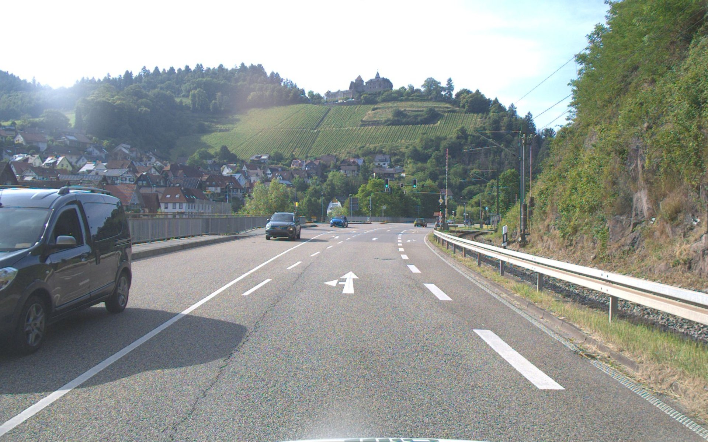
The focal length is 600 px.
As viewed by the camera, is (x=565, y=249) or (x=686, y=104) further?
(x=565, y=249)

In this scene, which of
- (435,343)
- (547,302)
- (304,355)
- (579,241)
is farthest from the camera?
(579,241)

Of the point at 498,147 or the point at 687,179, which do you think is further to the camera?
the point at 498,147

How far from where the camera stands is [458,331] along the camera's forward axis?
8256 mm

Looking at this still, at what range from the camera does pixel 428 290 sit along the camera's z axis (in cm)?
1305

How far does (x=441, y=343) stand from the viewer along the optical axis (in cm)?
755

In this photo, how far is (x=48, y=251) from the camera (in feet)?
24.2

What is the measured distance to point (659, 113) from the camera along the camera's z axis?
74.5 ft

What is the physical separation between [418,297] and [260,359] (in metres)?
5.84

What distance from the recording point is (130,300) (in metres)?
10.3

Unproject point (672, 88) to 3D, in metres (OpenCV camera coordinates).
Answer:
(11.98, -4.72, 22.81)

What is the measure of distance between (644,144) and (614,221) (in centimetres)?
495

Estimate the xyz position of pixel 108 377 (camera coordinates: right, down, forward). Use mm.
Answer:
(-2395, 1456, 5676)

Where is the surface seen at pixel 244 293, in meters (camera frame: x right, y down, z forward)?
(-2.28, 1.44, 11.75)

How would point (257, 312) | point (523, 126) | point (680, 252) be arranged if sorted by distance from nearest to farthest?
point (257, 312), point (680, 252), point (523, 126)

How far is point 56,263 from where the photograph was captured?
7.17 metres

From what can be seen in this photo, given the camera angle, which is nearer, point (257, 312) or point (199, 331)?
point (199, 331)

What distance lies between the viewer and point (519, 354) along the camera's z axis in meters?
7.03

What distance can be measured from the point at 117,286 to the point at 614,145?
71.5ft

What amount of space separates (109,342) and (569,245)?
87.4ft

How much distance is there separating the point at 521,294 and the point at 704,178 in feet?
36.2

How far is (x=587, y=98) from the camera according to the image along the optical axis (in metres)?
35.6

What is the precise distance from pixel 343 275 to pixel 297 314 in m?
6.44
